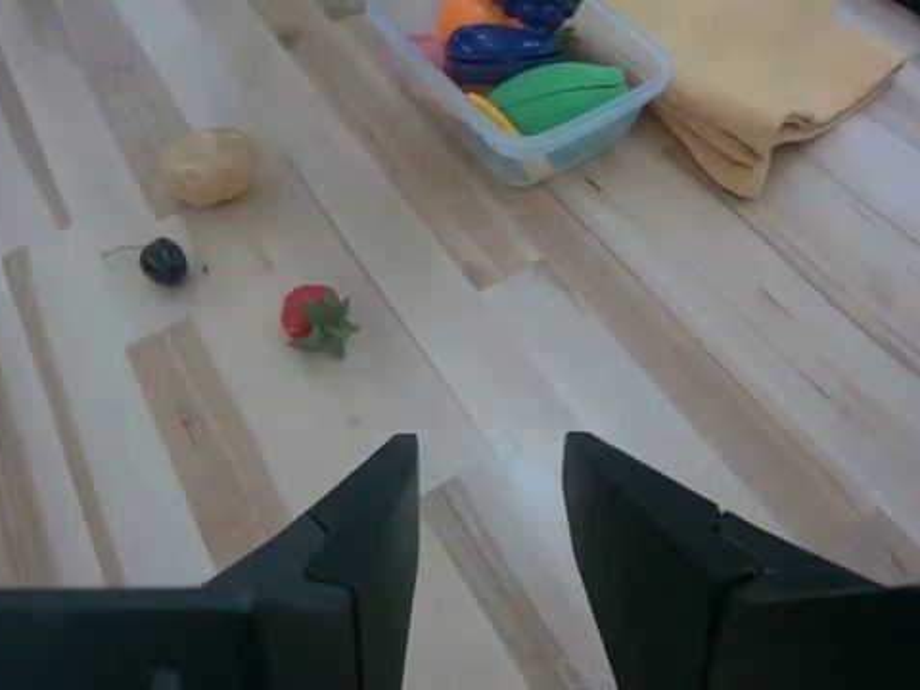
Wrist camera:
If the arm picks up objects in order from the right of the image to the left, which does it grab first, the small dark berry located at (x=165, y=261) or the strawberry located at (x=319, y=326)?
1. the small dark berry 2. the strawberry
2. the strawberry
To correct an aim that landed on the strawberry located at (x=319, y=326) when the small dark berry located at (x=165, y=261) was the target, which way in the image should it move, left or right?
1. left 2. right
1. left
